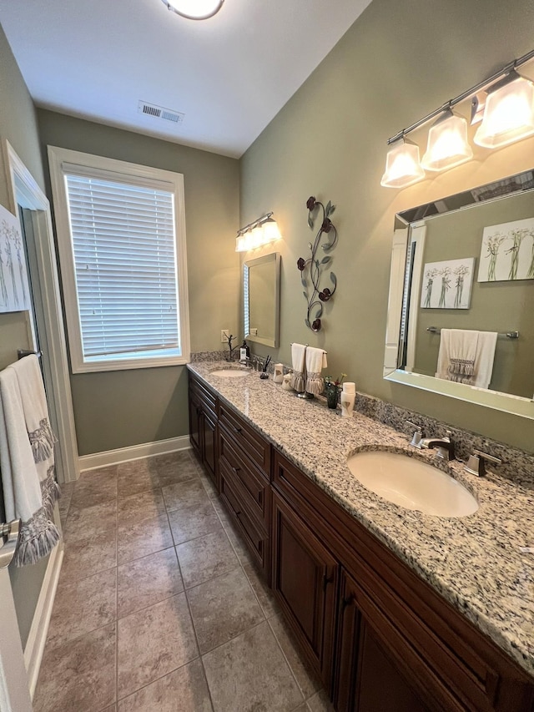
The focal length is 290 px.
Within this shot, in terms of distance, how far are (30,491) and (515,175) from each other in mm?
1938

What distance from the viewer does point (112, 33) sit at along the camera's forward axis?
5.04ft

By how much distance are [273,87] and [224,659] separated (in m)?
3.13

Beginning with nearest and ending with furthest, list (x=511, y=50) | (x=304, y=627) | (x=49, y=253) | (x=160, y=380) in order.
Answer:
1. (x=511, y=50)
2. (x=304, y=627)
3. (x=49, y=253)
4. (x=160, y=380)

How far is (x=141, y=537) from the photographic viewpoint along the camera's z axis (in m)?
1.88

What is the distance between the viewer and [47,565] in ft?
4.96

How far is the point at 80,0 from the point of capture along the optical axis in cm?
137

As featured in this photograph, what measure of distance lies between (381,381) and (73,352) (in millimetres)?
2426

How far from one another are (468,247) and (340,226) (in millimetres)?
739

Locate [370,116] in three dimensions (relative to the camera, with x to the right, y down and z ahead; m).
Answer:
(0.51, -1.18, 1.42)

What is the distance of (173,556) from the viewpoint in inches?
68.0

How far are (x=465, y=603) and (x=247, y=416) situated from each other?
3.53 feet

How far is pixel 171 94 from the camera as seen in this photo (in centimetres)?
197

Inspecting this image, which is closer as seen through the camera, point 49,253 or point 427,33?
point 427,33

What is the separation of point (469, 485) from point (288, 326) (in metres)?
1.51

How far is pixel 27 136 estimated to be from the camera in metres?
1.78

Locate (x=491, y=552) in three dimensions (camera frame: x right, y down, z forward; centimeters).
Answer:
(53, 47, 69)

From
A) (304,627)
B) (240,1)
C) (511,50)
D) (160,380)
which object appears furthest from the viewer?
(160,380)

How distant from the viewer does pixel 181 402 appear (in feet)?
9.70

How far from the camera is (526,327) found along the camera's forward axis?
3.11 ft

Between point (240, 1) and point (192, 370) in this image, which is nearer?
point (240, 1)

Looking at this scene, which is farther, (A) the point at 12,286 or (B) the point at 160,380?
(B) the point at 160,380

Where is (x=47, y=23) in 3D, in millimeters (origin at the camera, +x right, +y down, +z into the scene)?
(-1120, -1698, 1477)
